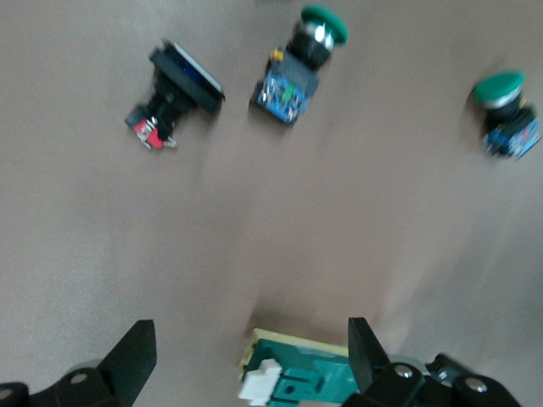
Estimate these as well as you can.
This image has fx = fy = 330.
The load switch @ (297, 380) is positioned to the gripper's right.
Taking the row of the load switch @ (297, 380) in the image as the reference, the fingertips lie above it.
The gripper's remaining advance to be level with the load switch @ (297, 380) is 0.095 m.
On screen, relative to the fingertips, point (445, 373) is lower.
